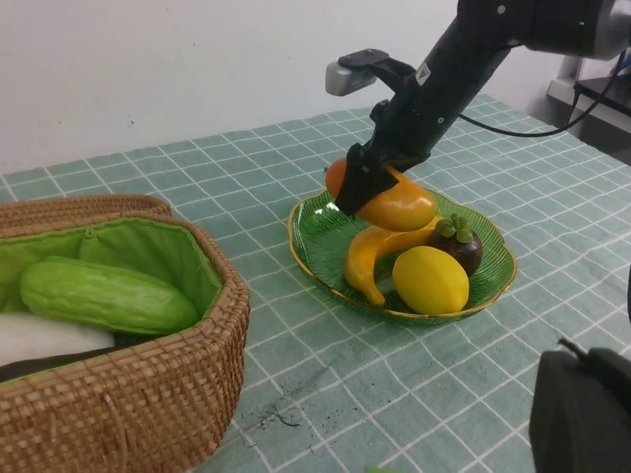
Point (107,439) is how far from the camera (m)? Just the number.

0.367

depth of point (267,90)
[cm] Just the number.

89.6

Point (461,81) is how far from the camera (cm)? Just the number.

50.1

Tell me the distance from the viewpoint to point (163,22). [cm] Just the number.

75.2

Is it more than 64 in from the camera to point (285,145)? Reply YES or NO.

NO.

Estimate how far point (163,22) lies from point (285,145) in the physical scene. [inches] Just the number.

9.3

